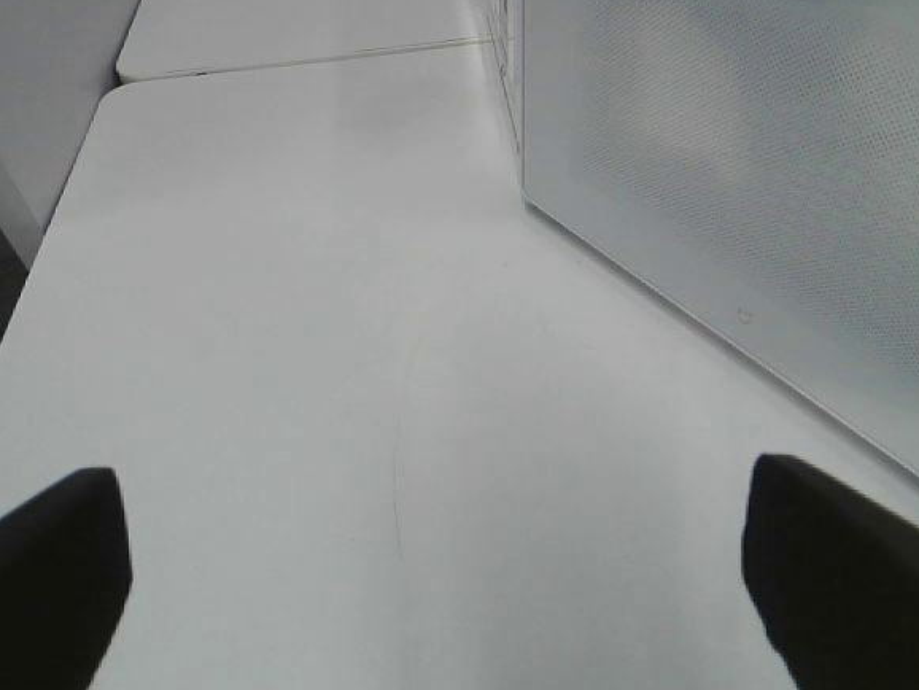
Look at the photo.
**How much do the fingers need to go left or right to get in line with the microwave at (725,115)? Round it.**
14 centimeters to the right

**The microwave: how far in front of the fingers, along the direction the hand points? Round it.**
Roughly 27 centimeters

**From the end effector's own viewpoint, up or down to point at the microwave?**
Up

